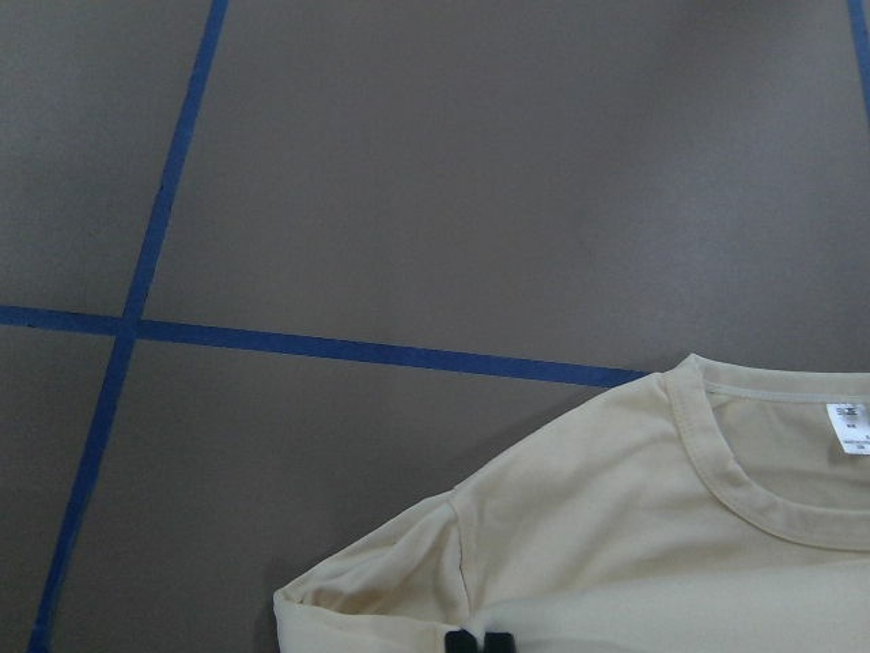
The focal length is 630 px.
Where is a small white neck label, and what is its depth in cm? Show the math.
Location: (850, 421)
Edges: (848, 404), (848, 453)
Span in the image = 453 - 404 = 49 px
Physical span ≈ 2.4 cm
Depth = focal length * physical span / span in the image = 630 * 2.4 / 49 = 30.9 cm
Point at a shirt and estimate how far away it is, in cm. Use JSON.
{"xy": [687, 513], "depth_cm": 29.2}
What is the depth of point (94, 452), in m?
0.30
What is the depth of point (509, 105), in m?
0.37
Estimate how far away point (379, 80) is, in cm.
37.1
